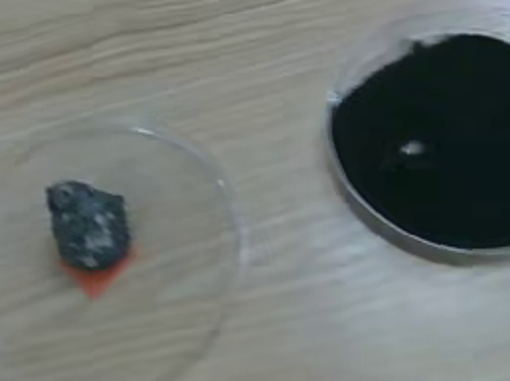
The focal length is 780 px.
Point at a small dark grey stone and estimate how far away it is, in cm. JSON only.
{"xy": [87, 224], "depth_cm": 23.7}
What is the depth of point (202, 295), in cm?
24.2
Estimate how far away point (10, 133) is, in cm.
28.0
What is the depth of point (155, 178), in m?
0.264
